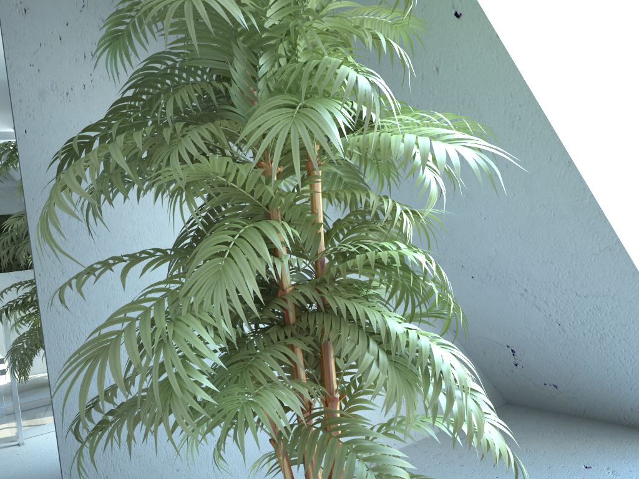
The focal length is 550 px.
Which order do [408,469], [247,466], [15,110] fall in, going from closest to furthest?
1. [15,110]
2. [247,466]
3. [408,469]

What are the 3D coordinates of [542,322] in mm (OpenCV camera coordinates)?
(950, 352, 2357)

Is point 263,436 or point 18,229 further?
point 263,436

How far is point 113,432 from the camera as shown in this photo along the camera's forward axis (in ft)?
3.12

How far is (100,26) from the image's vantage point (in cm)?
205

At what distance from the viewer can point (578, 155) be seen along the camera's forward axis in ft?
5.60

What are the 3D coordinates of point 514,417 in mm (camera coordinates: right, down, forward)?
(1000, 914, 2839)

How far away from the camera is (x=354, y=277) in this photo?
2589 millimetres

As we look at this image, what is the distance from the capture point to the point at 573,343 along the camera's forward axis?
2333mm

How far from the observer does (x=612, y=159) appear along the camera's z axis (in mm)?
1811

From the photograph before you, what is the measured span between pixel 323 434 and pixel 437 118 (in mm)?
743

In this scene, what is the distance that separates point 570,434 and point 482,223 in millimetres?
1147

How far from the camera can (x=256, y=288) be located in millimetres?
892

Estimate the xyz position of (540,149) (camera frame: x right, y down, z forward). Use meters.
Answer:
(0.69, -0.28, 1.73)

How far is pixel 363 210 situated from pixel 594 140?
0.95 meters

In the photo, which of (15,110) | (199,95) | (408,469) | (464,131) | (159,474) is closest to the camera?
(199,95)

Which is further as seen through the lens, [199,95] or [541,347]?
[541,347]

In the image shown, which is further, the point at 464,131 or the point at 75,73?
the point at 75,73

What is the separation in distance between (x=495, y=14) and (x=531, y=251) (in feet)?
3.02

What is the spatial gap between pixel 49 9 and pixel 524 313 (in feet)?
7.24

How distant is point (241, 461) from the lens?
220 centimetres

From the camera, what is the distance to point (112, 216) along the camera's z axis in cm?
202

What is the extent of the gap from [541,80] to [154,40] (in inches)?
56.6
